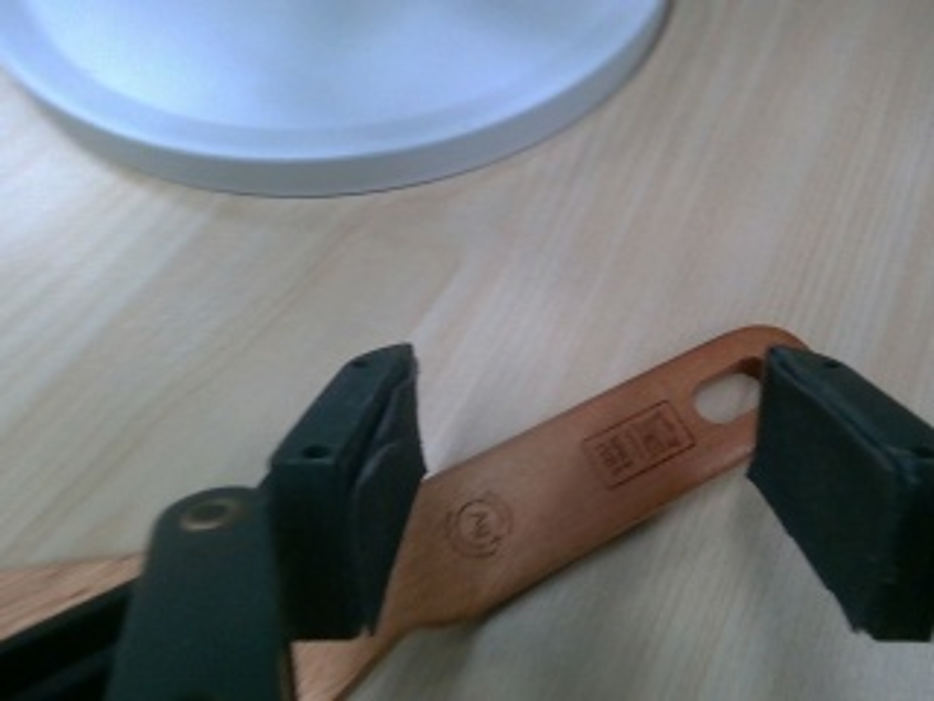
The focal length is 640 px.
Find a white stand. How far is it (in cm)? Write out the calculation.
Position in the image: (243, 94)
Endpoints: (36, 97), (602, 97)
Size in the image = 602 - 36 = 566 px
Actual size ≈ 14.4 cm
Distance = focal length · actual size / size in the image = 640 · 14.4 / 566 = 16.3 cm
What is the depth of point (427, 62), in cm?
16.6
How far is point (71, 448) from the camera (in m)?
0.13
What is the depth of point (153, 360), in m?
0.14
